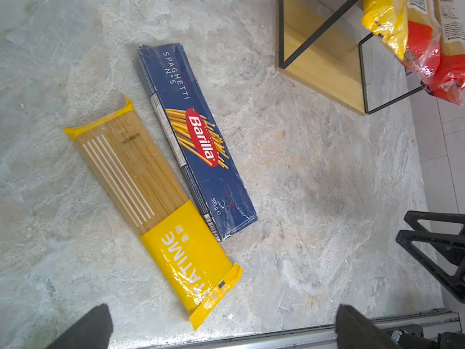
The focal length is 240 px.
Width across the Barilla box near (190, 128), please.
7.6 cm.
